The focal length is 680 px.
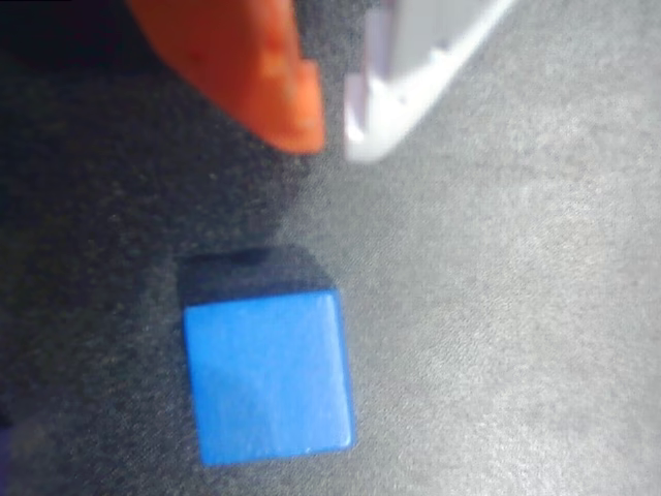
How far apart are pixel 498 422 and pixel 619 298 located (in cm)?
3.1

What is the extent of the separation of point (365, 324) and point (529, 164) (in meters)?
0.040

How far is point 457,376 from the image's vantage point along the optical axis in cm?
11.8

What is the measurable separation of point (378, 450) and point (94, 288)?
0.057 m

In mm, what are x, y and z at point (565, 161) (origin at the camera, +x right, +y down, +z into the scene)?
(37, -15, 118)

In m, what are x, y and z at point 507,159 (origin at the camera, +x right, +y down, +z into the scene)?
(0.027, -0.015, 0.119)

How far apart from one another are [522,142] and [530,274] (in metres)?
0.023

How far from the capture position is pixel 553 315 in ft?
0.389

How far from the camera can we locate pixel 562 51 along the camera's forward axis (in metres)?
0.117

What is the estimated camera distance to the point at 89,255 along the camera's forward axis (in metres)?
0.117

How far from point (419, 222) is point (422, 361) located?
0.079ft

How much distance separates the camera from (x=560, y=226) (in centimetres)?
11.8

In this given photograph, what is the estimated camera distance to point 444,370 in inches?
4.66

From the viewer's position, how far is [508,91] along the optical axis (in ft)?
0.388

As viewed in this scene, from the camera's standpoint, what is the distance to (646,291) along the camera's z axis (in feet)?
0.384

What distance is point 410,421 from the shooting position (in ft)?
0.388

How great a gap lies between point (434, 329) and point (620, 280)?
0.034 m

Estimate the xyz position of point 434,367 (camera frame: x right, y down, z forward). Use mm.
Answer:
(14, 21, 118)
